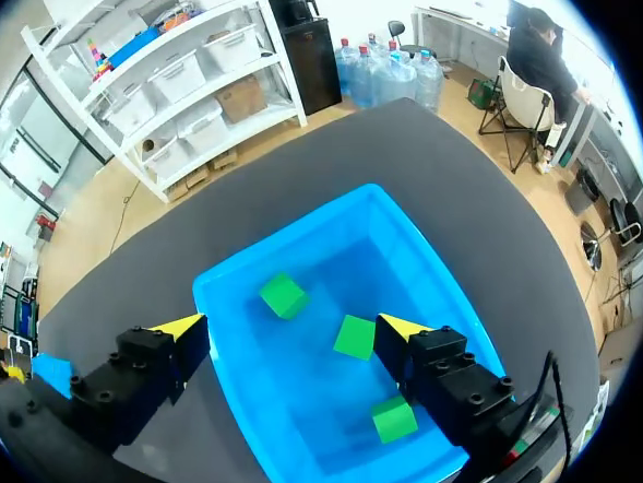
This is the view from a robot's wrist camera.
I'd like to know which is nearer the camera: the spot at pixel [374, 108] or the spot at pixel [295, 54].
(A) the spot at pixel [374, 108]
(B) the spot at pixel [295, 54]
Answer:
(A)
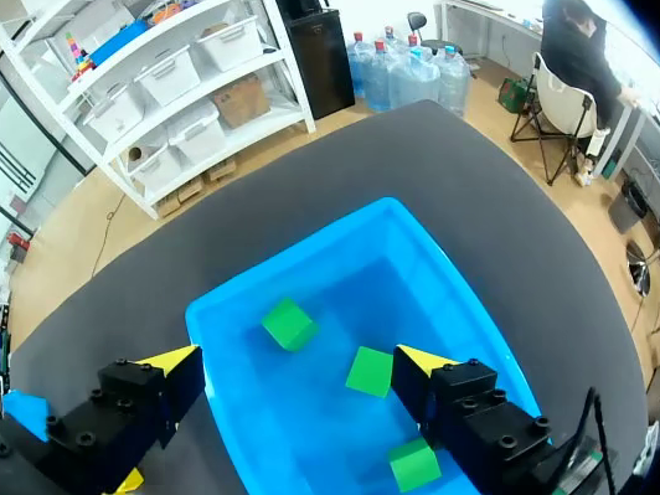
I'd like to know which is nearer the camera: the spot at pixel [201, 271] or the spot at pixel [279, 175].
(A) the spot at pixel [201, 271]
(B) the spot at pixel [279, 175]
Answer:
(A)
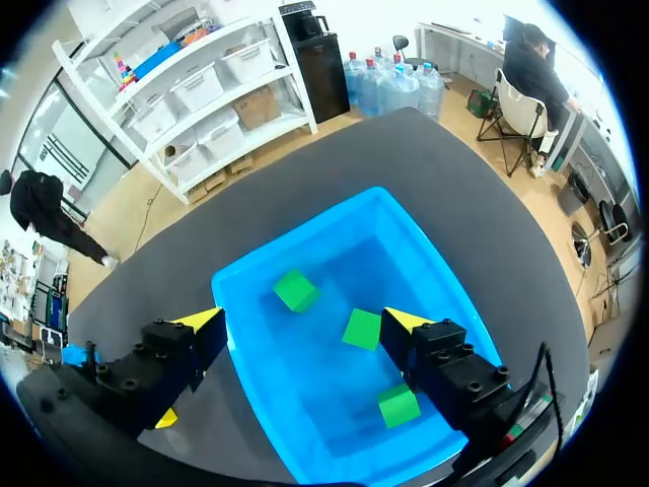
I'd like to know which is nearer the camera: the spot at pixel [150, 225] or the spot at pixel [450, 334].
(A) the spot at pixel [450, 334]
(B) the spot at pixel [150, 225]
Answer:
(A)
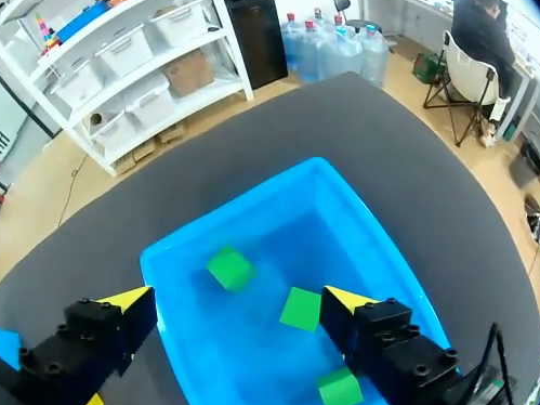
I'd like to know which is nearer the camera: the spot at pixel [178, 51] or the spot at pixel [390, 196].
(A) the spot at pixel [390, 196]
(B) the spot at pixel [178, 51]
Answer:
(A)
